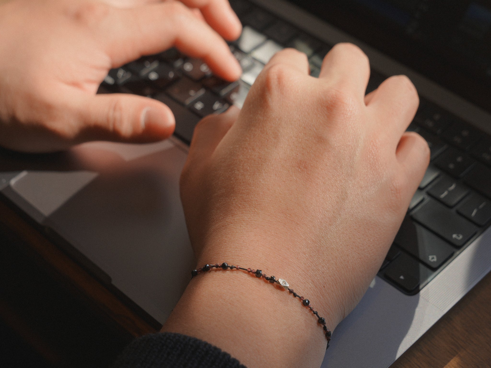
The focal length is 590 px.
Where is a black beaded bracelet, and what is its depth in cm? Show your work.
Position in the image: (271, 280)
Edges: (205, 265), (330, 331)
Apparent size = √((330 - 205)² + (331 - 265)²) = 141 px
True size ≈ 5.6 cm
Depth = focal length × true size / apparent size = 590 × 5.6 / 141 = 23.4 cm
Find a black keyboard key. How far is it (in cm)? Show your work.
Position in the image: (445, 222)
Edges: (417, 208), (471, 237)
Apparent size = √((471 - 417)² + (237 - 208)²) = 61 px
True size ≈ 2.8 cm
Depth = focal length × true size / apparent size = 590 × 2.8 / 61 = 27.1 cm
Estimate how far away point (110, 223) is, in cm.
27.7
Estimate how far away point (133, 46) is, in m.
0.314
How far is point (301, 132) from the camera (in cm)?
26.7
